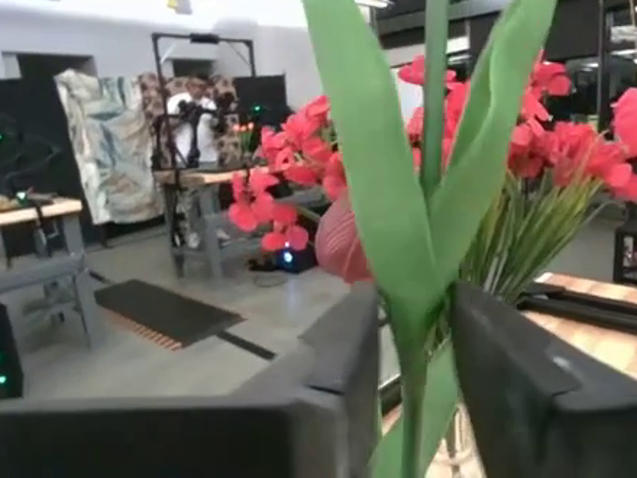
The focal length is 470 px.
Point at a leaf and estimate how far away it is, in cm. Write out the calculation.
Pixel: (474, 175)
Edges: (468, 104), (515, 120)
Span in the image = sqrt((515 - 468)**2 + (120 - 104)**2) = 50 px
Actual span ~ 1.1 cm
Distance from the camera = focal length * actual span / span in the image = 470 * 1.1 / 50 = 10.3 cm
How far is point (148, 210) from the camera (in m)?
4.869
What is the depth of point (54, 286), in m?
3.030
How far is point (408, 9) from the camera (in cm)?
511.9
